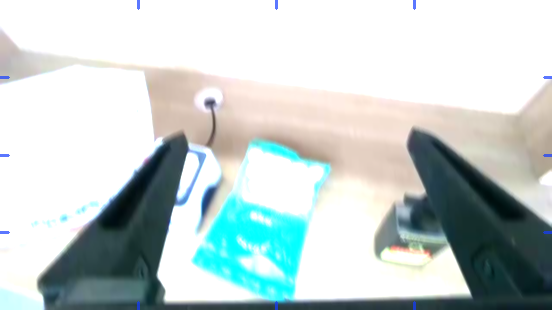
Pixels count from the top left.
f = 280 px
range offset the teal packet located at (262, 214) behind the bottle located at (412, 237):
2.9 inches
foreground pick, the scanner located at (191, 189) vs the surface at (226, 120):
the scanner located at (191, 189)
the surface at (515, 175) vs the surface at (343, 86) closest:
the surface at (515, 175)
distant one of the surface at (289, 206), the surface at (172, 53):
the surface at (172, 53)
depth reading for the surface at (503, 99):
20.1 inches
